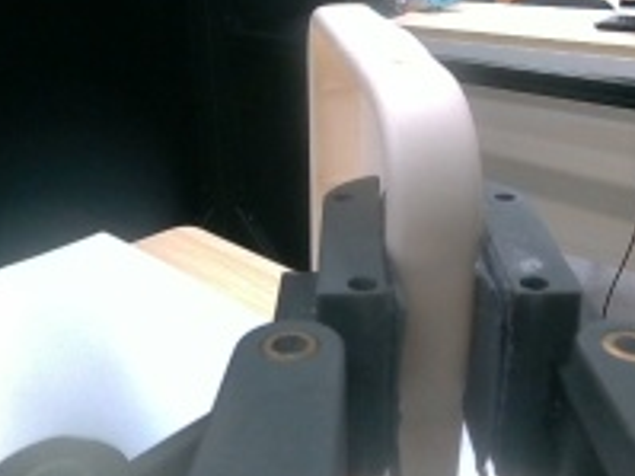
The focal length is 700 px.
<question>What distance is the spot at pixel (301, 170) from the camera at in m? Leave out the unit.</question>
<answer>1.59</answer>
<question>What distance is the spot at pixel (74, 17) from the camera at in m? Leave out the unit.</question>
<answer>1.48</answer>
<question>What distance is the spot at pixel (46, 177) from the camera at in m? Leave out the unit.</question>
<answer>1.54</answer>
<question>What distance is the spot at pixel (413, 247) from the camera at in m? Leave out the unit.</question>
<answer>0.08</answer>
